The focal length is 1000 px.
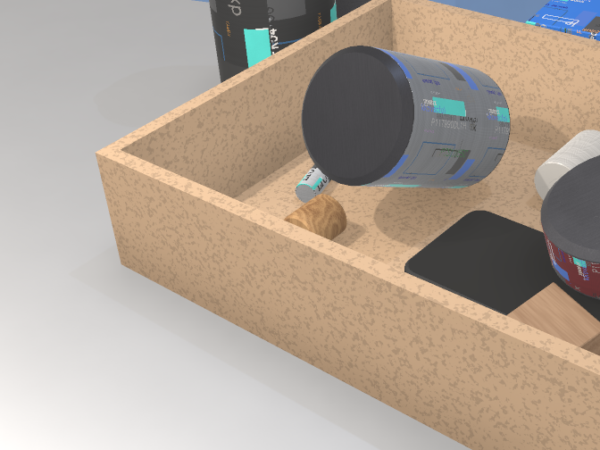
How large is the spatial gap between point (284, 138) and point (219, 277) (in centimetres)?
15.4

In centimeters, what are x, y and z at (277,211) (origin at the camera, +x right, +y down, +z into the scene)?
(-1.4, -0.8, 60.8)

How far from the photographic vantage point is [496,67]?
2.131 feet

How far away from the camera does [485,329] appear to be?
39.9 centimetres

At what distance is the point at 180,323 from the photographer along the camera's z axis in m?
0.533

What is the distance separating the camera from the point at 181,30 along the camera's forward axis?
2.800 feet

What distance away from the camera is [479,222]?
1.857ft

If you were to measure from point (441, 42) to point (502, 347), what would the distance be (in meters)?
0.322

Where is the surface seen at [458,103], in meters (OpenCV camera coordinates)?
(0.086, -0.066, 0.541)

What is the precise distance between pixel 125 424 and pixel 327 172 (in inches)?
6.64

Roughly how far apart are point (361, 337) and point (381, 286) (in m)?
0.038

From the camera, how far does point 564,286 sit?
513 mm

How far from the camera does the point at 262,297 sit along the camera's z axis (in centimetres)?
49.8

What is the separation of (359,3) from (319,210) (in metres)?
0.250

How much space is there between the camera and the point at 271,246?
1.546 feet

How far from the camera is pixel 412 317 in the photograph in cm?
42.6

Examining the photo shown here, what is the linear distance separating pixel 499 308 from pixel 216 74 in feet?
1.173

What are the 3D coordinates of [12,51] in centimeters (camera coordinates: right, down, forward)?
(-24.0, -14.6, 84.7)
